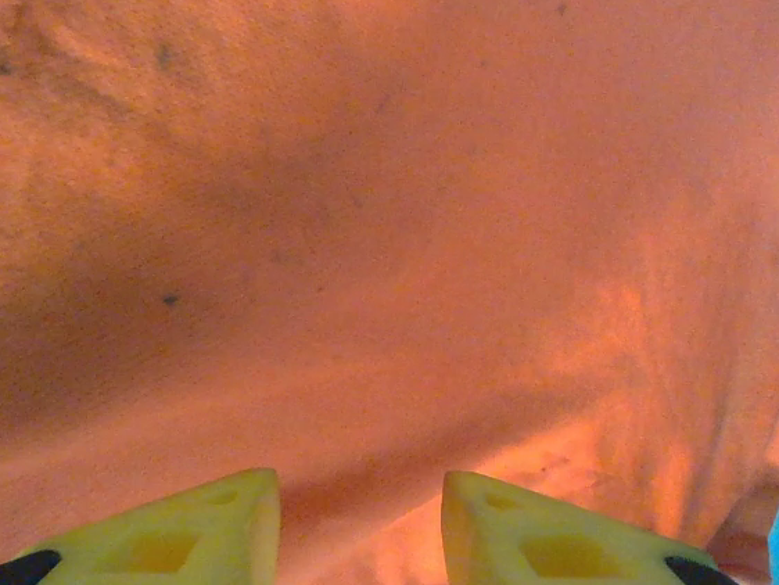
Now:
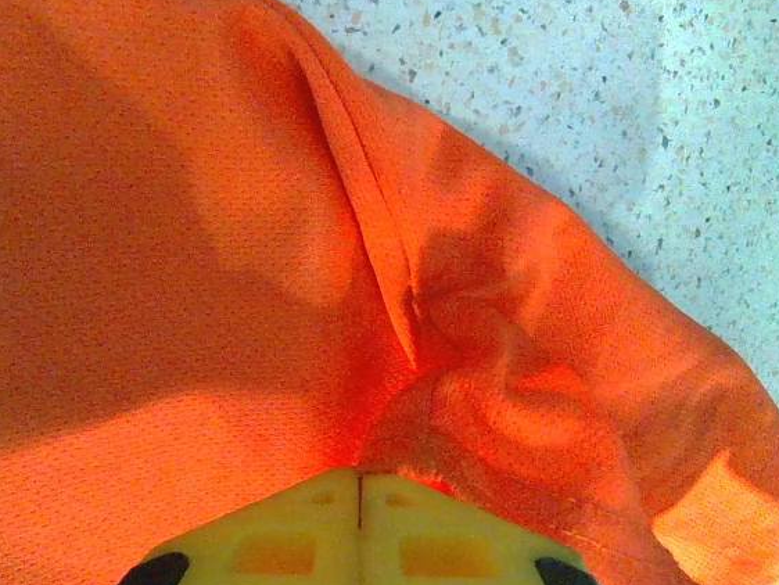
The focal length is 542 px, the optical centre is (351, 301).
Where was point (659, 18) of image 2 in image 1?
out of view
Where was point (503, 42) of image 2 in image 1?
out of view
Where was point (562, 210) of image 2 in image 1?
out of view
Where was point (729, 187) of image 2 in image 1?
out of view
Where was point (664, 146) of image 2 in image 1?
out of view
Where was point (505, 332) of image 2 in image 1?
out of view
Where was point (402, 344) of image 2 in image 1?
out of view
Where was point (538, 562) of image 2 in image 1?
on the gripper
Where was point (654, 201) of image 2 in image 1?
out of view
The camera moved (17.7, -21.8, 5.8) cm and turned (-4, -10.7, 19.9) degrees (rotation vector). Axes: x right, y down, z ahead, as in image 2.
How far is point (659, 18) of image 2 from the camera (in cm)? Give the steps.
In image 1: out of view, so can't triangulate
Estimated depth: about 15.4 cm
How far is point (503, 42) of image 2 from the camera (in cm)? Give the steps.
In image 1: out of view, so can't triangulate
Estimated depth: about 13.1 cm
